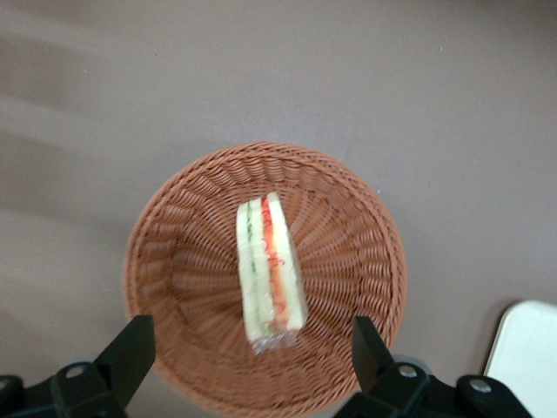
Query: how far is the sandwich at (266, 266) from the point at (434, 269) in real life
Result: Approximately 8.9 in.
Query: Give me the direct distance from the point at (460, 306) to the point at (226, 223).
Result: Approximately 11.8 in.
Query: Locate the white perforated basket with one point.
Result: The camera can't see the white perforated basket from here.
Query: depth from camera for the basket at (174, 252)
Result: Approximately 15.1 in.
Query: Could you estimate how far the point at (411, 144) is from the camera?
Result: Approximately 15.7 in.
